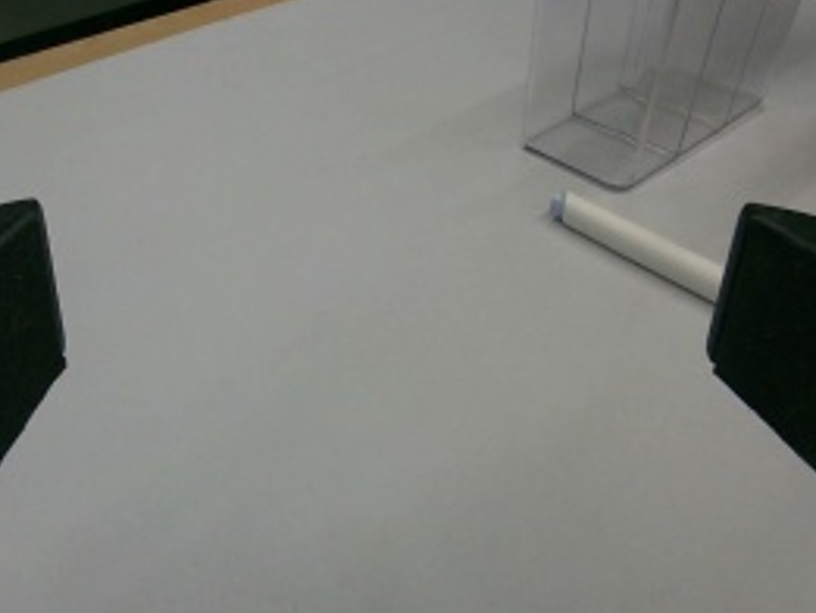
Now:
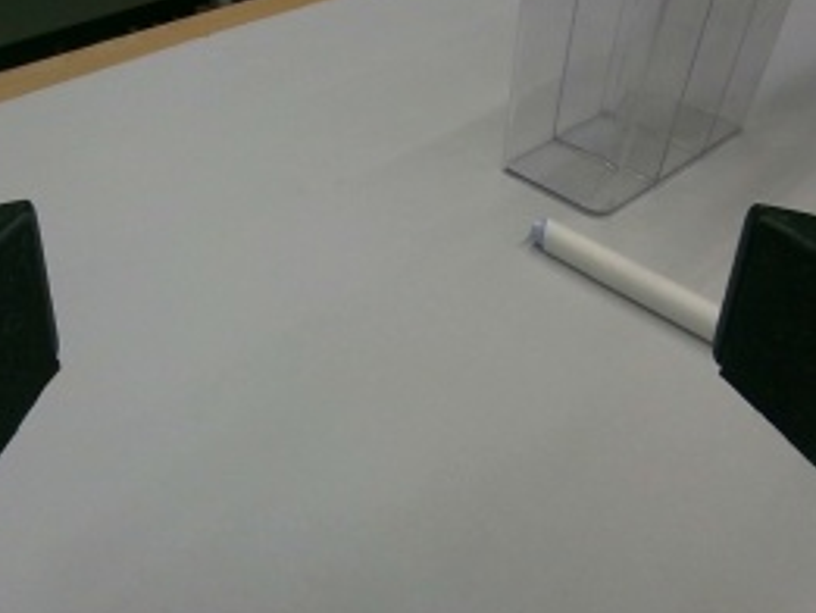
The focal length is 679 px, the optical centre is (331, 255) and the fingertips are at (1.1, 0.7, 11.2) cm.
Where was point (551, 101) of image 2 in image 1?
[570, 78]
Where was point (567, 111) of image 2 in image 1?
[585, 87]
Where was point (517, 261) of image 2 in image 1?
[537, 236]
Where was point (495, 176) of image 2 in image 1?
[514, 153]
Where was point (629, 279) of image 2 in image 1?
[652, 252]
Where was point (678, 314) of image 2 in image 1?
[701, 286]
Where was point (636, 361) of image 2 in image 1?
[658, 331]
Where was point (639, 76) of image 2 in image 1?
[658, 51]
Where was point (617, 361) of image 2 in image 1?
[639, 331]
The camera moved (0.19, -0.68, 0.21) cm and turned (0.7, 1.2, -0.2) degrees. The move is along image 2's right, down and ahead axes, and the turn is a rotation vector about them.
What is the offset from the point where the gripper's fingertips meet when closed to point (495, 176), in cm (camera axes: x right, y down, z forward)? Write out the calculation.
In image 1: (514, 153)
Lens distortion: small, but the point shifts too little to triangulate reliably
Depth ≈ 32.9 cm
Right of the camera = (x - centre x) · depth / focal length = (495 - 331) · 32.9 / 679 = 7.9 cm
Down from the camera = (y - centre y) · depth / focal length = (176 - 255) · 32.9 / 679 = -3.8 cm
Offset = (right, down, depth) - fingertips = (7.9, -3.8, 32.9) - (1.1, 0.7, 11.2) = (6.8, -4.5, 21.7) cm
Would closing now pinch that exact spot? no
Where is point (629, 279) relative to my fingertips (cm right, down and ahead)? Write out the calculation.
In image 1: (652, 252)
Lens distortion: small
Corrected for the turn = (652, 252) rotated by (-0.7, -1.2, 0.2) degrees = (635, 261)
Disparity in y = 261 - 279 = -18 px
Pixels from centre = 261 - 255 = 6 px
Depth = (focal length · move down - pixels from centre · move ahead) / disparity = (679 · (-0.68) - 6 · 0.21) / (-18) = (-461.72 - 1.26) / (-18) = -462.98 / (-18) = 25.7 cm
Right of the camera = (x - centre x) · depth / focal length = (629 - 331) · 25.7 / 679 = 11.3 cm
Down from the camera = (y - centre y) · depth / focal length = (279 - 255) · 25.7 / 679 = 0.9 cm
Offset = (right, down, depth) - fingertips = (11.3, 0.9, 25.7) - (1.1, 0.7, 11.2) = (10.2, 0.2, 14.5) cm
Would closing now pinch that exact spot? no
